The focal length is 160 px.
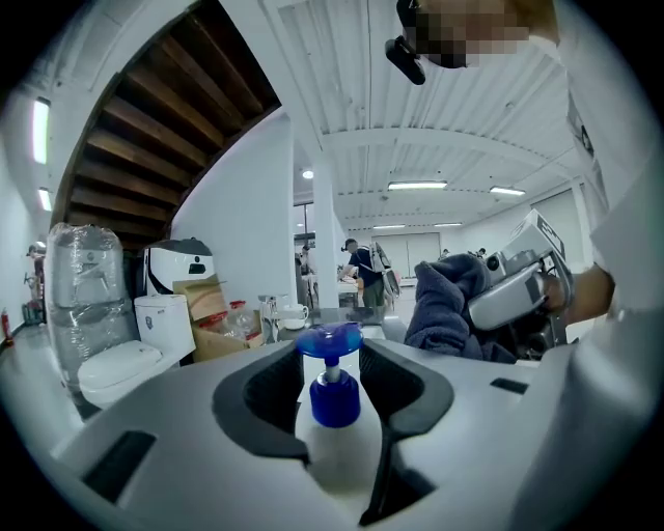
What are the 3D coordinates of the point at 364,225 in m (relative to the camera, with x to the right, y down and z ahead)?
(1.052, -1.272, 4.931)

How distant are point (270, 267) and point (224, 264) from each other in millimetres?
488

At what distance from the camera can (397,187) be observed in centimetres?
258.0

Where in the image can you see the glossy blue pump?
[334,399]

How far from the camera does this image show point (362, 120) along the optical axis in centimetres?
153.2

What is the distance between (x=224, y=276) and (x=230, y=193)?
2.648ft

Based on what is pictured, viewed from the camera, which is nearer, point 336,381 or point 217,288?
point 336,381

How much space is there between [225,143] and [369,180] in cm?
271.0

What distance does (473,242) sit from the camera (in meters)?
4.26

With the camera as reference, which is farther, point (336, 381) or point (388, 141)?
point (388, 141)

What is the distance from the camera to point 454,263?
0.371 feet

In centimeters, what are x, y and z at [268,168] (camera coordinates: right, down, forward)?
(-59.2, -89.4, 126.0)

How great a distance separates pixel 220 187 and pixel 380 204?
145.96 inches

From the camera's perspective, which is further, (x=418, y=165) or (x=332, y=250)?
(x=418, y=165)

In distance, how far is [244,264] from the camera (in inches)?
49.36

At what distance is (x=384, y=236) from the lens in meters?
4.87

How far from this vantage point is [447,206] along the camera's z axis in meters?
3.92

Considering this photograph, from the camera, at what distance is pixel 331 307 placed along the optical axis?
2006 millimetres
